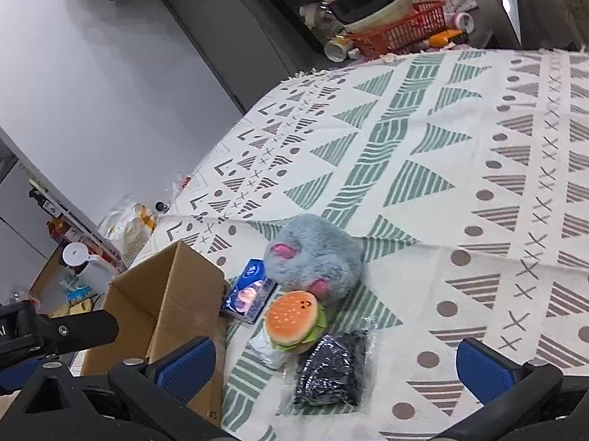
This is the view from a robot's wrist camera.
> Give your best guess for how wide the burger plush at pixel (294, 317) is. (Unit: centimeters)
4.9 centimeters or so.
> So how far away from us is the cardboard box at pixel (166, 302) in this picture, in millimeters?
338 millimeters, roughly.
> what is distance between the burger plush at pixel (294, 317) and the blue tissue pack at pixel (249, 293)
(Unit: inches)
Around 4.7 inches, point to point.
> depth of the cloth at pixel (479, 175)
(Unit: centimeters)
Roughly 37.2 centimeters.
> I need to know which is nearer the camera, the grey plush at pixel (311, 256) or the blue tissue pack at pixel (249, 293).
The grey plush is closest.
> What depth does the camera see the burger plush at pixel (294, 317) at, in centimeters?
The depth is 29.8 centimeters.
